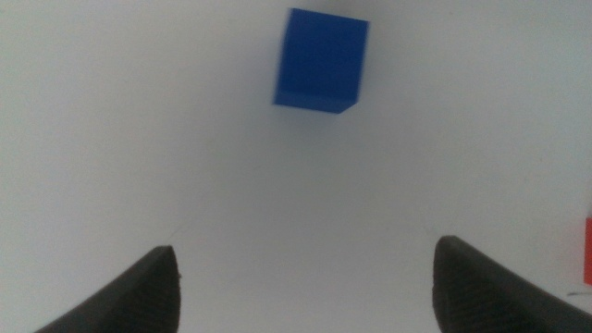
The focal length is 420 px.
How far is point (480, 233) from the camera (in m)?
0.310
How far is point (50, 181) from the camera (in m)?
0.268
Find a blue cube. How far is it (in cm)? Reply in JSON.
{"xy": [319, 60], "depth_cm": 24.3}
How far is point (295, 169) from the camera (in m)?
0.292
